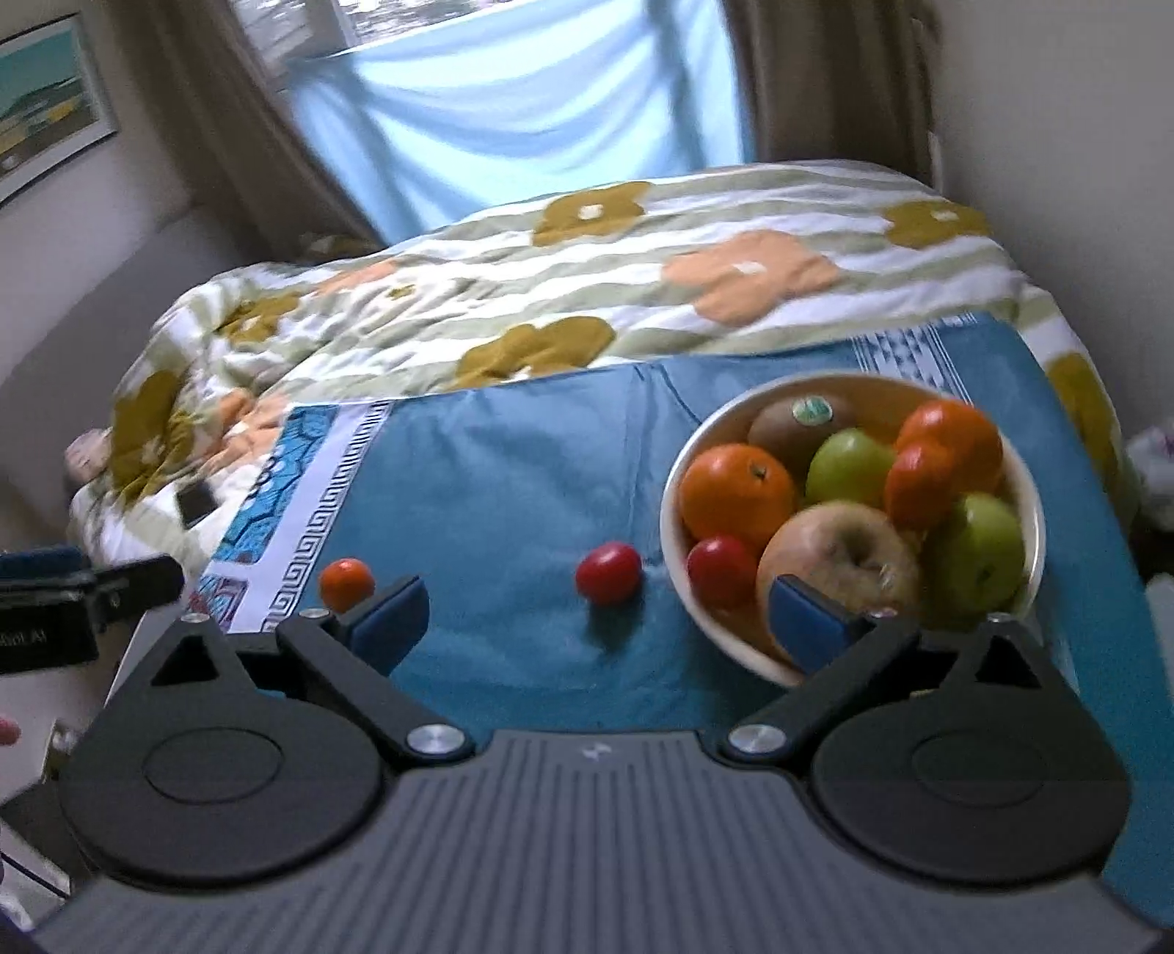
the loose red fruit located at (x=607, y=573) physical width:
1.3 inches
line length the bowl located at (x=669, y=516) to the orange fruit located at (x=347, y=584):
7.5 inches
